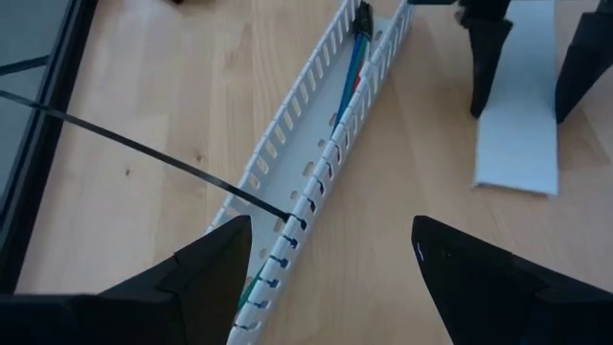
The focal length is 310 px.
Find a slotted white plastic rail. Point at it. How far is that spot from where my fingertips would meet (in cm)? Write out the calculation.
Where the fingertips would meet: pixel (337, 229), depth ≈ 11.0 cm
Slotted white plastic rail: pixel (297, 162), depth ≈ 26.3 cm
Forward = object depth − fingertip depth = 26.3 − 11.0 = 15.3 cm
Right of the fingertips ≈ -2.0 cm
Down from the fingertips ≈ -3.0 cm
Total distance = √(forward² + right² + down²) = √(15.3² + (-2.0)² + (-3.0)²) = 15.7 cm
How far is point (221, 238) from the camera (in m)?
0.084
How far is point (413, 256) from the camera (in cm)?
21.8
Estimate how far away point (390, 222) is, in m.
0.229
